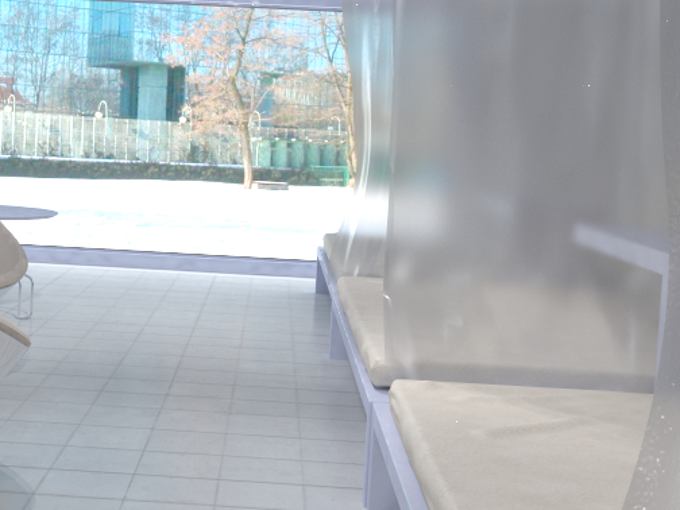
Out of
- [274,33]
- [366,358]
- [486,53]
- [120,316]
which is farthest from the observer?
[274,33]

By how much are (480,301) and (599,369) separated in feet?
1.23

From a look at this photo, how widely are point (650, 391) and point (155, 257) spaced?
5.52m

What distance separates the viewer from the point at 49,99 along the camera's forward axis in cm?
988

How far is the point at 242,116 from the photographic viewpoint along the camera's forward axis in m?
9.99

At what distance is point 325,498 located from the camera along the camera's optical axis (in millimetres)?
3447

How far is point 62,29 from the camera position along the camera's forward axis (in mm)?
9824

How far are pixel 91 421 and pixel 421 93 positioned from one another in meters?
1.69

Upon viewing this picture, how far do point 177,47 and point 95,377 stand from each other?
18.3ft

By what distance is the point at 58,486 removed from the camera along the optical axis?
336cm

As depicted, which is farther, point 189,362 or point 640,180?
point 189,362

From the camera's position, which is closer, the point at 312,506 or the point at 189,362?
the point at 312,506

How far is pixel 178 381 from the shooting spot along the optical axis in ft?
15.9

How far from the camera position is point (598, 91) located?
3305 mm

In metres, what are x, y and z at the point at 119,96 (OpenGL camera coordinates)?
(-1.85, 1.33, -9.91)

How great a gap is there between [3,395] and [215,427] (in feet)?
2.77

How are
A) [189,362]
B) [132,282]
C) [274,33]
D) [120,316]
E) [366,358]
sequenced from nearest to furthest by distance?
[366,358] < [189,362] < [120,316] < [132,282] < [274,33]

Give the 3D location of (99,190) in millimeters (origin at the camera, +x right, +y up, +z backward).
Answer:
(-2037, 540, -9983)

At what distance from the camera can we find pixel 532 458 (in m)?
2.50

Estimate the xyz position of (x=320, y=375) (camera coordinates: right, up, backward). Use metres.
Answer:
(-0.09, -0.51, -5.15)

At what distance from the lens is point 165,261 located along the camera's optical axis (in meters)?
8.44

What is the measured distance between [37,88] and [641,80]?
24.4 feet

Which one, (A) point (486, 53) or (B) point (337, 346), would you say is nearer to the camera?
(A) point (486, 53)
